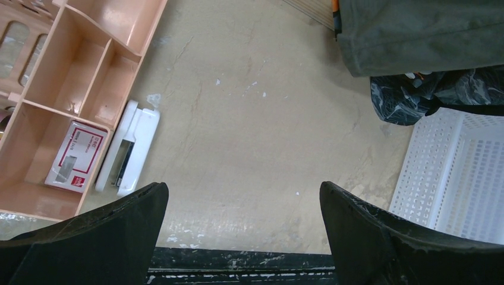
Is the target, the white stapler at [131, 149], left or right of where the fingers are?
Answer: left
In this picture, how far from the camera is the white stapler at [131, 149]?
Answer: 0.279 meters
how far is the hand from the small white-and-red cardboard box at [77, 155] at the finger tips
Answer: 0.214 meters
